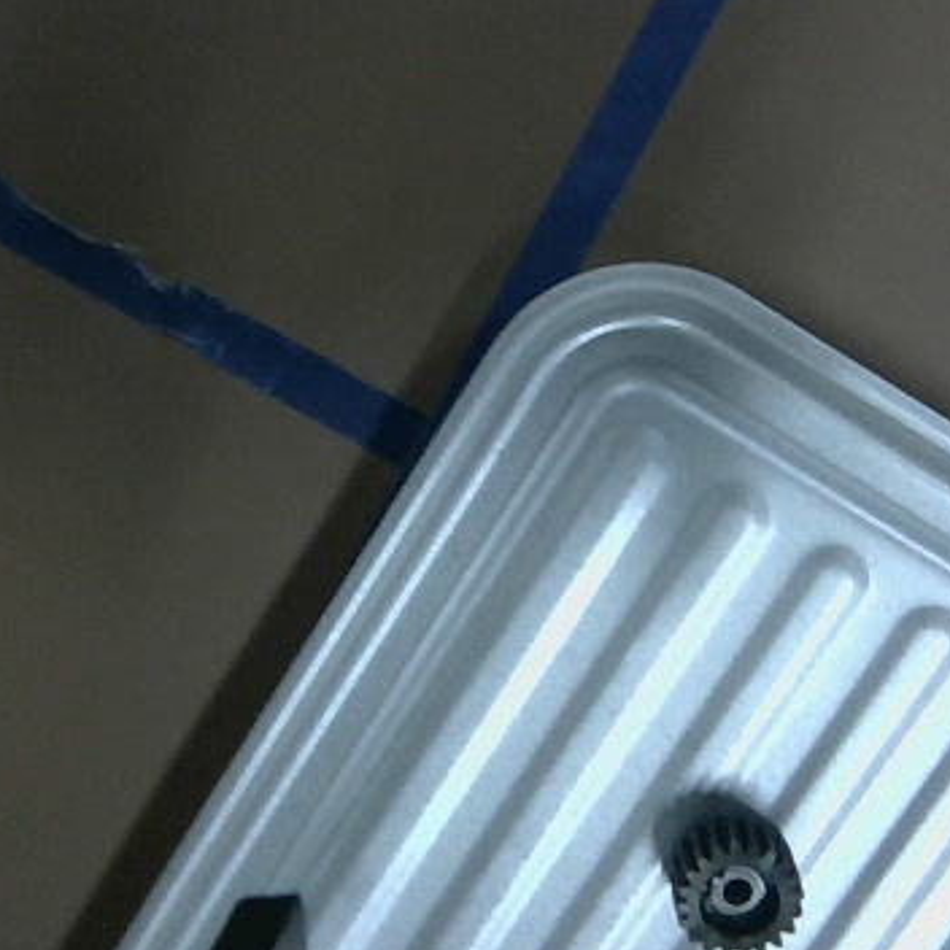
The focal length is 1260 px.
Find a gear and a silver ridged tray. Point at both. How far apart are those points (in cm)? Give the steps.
Gear: at (730, 859), depth ≈ 20.4 cm
Silver ridged tray: at (681, 560), depth ≈ 20.9 cm
Gap across the image ≈ 4.9 cm
Depth gap = 20.9 − 20.4 = 0.5 cm
Distance = √(gap across the image² + depth gap²) = √(4.9² + 0.5²) = 4.9 cm
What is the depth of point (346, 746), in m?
0.21
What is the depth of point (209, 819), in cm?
20.3
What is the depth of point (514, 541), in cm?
20.8
